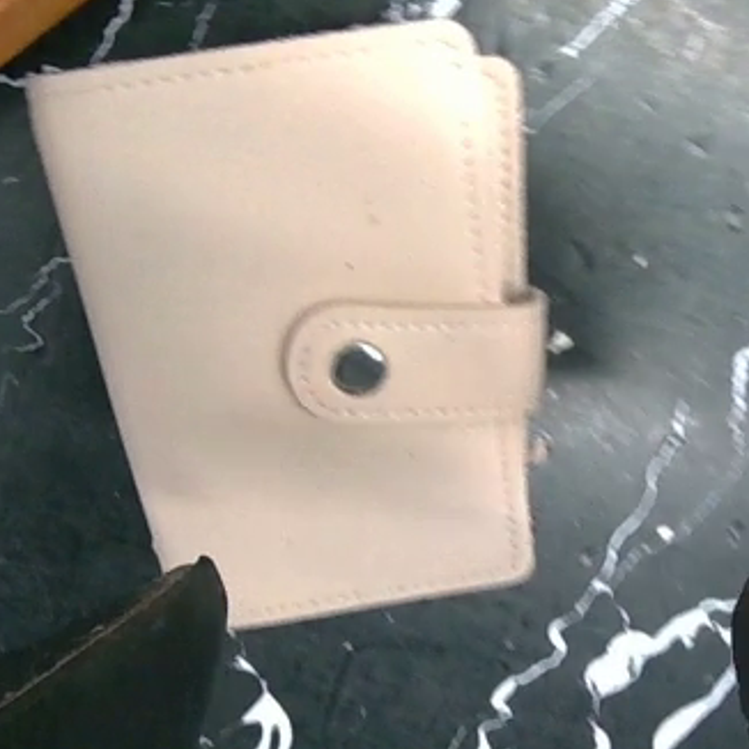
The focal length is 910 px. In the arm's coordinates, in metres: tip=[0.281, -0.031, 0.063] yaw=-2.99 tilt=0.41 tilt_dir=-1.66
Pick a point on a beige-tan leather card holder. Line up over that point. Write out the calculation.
Beige-tan leather card holder: pixel (288, 212)
Spot straight below the gripper: (462, 510)
Error right in the picture ≈ -0.027 m
Error up in the picture ≈ 0.057 m
Picture right, in the arm's axes = (cos(yaw), sin(yaw)) = (cos(-2.99), sin(-2.99)) = (-0.989, -0.151)
Picture up, in the arm's axes = (-sin(yaw), cos(yaw)) = (0.151, -0.989)
Move = error right × picture right + error up × picture up = -0.027 × (-0.989, -0.151) + 0.057 × (0.151, -0.989) = (0.035, -0.052) m
Target = tip + move = (0.281, -0.031) + (0.035, -0.052) = (0.316, -0.083) m
Distance to move = √(0.035² + (-0.052)²) = 0.063 m
Already lined up (within 0.02 m)? 0.063 ≥ 0.02, so no
